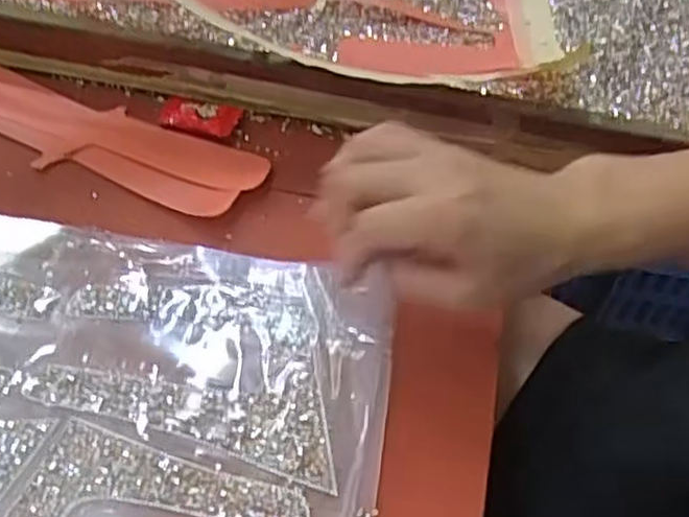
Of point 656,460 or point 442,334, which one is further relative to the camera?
point 656,460

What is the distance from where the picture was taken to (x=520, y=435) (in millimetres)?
464

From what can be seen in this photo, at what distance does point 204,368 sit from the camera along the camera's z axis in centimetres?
40.0

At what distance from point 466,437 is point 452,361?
37 millimetres

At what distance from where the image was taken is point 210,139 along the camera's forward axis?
49.0 centimetres

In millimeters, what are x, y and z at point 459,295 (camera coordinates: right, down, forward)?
(51, 16, 355)

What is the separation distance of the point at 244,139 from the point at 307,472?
0.726 feet

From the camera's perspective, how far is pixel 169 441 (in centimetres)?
37.9

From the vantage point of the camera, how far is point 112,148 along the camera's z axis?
1.597 ft

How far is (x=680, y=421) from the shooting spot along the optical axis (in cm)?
46.9

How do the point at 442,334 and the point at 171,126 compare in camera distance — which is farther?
the point at 171,126

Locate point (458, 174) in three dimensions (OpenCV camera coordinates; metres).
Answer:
(0.050, -0.036, 0.345)

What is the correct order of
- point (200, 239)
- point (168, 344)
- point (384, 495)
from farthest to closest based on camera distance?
point (200, 239) → point (168, 344) → point (384, 495)

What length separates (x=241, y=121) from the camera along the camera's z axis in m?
0.50

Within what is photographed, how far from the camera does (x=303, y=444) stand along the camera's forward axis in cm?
38.2

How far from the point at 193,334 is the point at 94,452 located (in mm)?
78

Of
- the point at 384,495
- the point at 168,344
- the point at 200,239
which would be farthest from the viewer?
the point at 200,239

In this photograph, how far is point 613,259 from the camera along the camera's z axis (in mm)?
365

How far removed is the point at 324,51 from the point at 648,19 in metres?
0.22

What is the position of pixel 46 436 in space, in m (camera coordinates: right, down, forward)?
(-0.144, 0.085, 0.376)

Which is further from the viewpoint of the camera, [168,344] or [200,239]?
[200,239]

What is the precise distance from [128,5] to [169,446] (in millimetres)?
332

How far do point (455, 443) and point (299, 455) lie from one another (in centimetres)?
7.5
